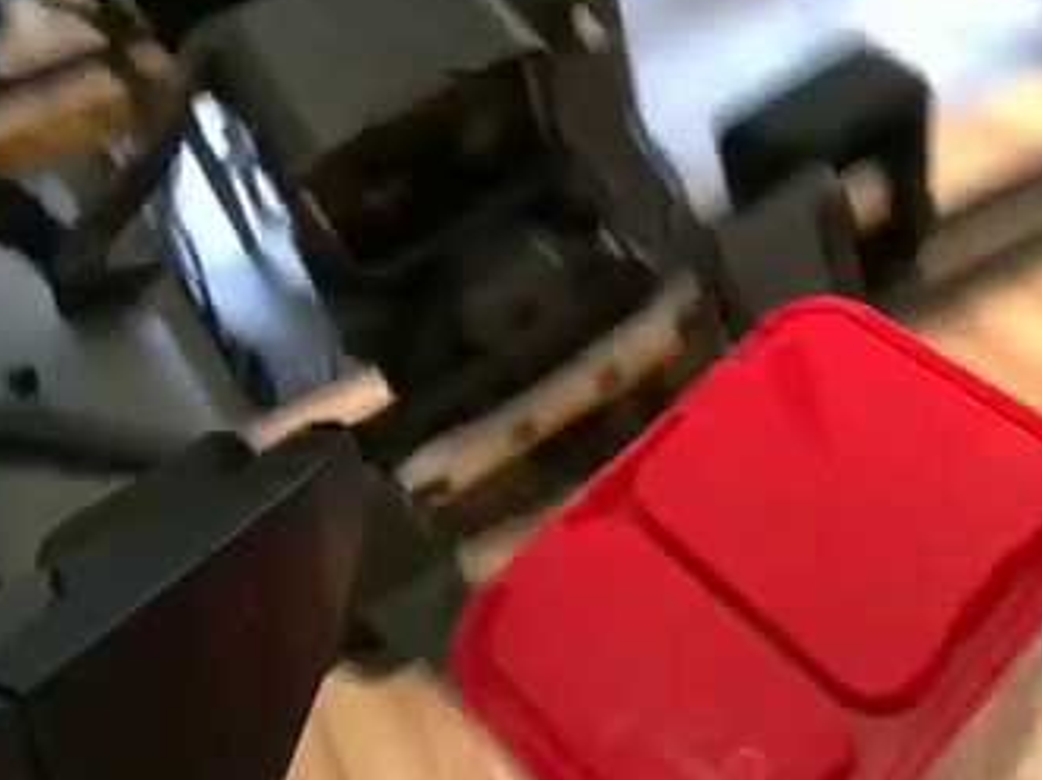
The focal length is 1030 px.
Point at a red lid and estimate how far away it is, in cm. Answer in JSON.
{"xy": [750, 627], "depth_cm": 11.2}
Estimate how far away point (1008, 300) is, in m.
0.626
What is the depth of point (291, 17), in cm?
16.9
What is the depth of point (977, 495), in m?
0.114
